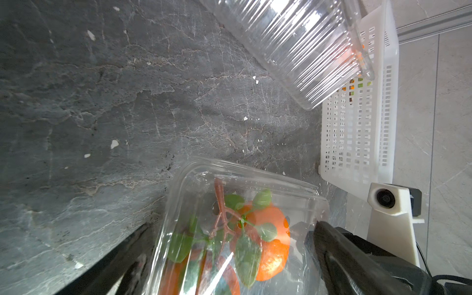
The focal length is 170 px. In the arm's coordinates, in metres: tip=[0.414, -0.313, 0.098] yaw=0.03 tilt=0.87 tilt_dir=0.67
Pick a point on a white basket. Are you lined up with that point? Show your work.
White basket: pixel (359, 111)
Where the gripper would land if lowered straight down: (176, 199)
Error right in the image ≈ 0.299 m
Error up in the image ≈ 0.100 m
Image right, in the arm's axes = (cos(yaw), sin(yaw)) = (cos(0.03), sin(0.03)) = (1.000, 0.030)
Image up, in the arm's axes = (-sin(yaw), cos(yaw)) = (-0.030, 1.000)
Move = error right × image right + error up × image up = 0.299 × (1.000, 0.030) + 0.100 × (-0.030, 1.000) = (0.296, 0.109) m
New position = tip + move = (0.414, -0.313) + (0.296, 0.109) = (0.710, -0.204) m
Length of the move = √(0.296² + 0.109²) = 0.315 m
Lined up (within 0.02 m)? 0.315 ≥ 0.02, so no
